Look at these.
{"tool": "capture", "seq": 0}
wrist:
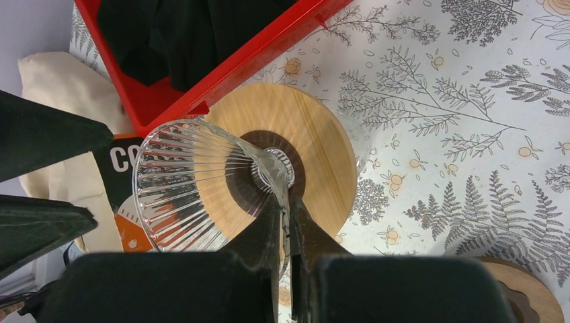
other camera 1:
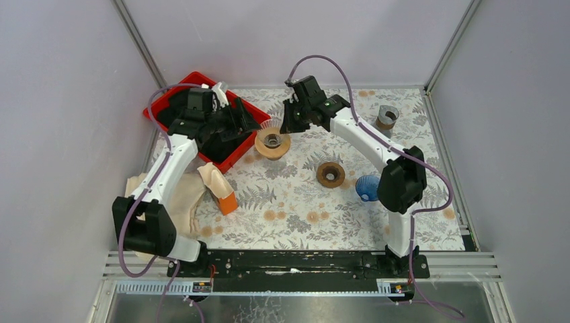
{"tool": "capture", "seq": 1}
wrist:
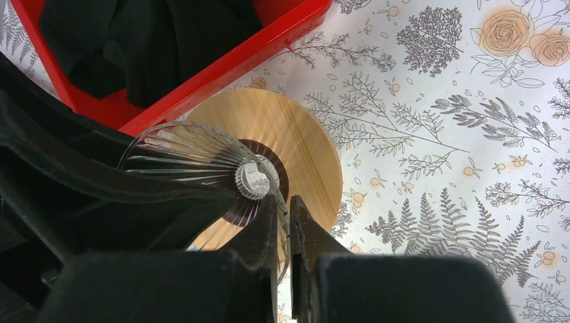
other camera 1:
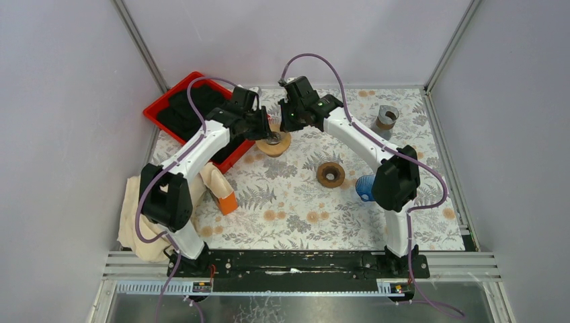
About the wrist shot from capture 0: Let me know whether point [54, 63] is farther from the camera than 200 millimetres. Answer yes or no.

Yes

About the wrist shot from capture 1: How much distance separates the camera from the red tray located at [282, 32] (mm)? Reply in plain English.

Maybe 230 millimetres.

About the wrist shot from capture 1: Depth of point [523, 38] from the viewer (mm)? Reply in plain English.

That's 252 millimetres.

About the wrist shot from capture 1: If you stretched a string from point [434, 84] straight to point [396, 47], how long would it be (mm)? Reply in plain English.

Approximately 51 millimetres.

